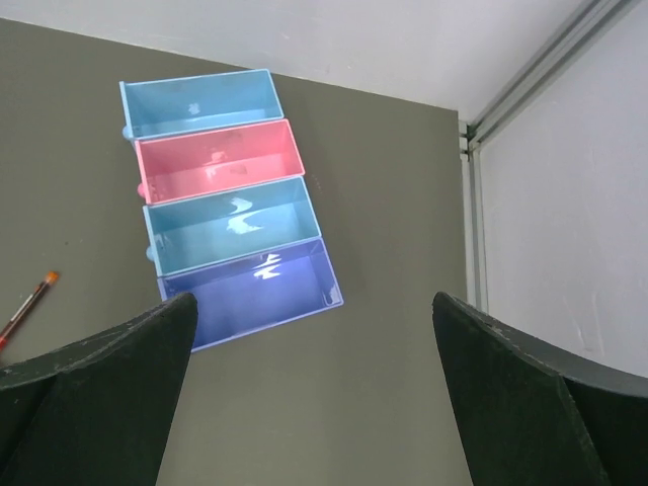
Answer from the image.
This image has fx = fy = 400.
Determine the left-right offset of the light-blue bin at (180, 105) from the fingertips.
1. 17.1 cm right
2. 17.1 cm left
2
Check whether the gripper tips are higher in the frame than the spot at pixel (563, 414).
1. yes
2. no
1
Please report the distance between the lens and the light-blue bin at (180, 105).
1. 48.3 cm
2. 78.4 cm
1
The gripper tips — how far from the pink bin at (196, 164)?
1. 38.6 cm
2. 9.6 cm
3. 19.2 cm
1
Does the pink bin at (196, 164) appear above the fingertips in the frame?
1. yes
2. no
1
